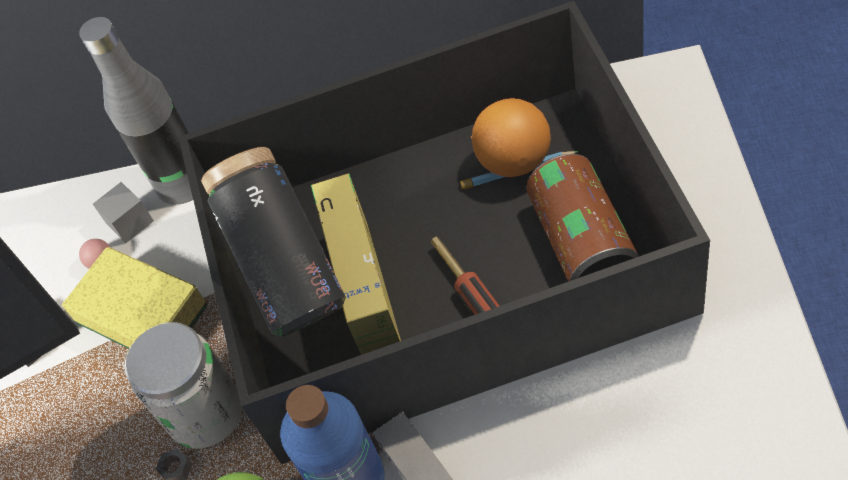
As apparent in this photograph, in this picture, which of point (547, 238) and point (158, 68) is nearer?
point (547, 238)

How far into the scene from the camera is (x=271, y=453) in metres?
0.998

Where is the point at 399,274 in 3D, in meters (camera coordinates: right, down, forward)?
(-0.024, 0.033, 1.077)

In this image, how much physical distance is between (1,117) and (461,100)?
2.418 ft

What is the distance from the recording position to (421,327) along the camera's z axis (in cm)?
104.1

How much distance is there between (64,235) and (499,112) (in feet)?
1.572

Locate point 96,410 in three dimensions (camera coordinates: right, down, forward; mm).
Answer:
(-307, 160, 1052)

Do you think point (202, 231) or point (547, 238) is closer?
point (202, 231)

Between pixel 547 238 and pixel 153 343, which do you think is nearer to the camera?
pixel 153 343

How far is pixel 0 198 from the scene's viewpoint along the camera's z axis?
48.14 inches

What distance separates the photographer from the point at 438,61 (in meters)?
1.077

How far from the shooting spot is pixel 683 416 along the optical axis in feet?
3.141

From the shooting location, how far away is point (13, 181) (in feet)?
5.398

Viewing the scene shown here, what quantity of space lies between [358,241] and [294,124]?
15.7 cm

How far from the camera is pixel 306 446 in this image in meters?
0.862

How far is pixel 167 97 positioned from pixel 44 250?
227 millimetres

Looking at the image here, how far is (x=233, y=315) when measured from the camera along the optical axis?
0.965 metres
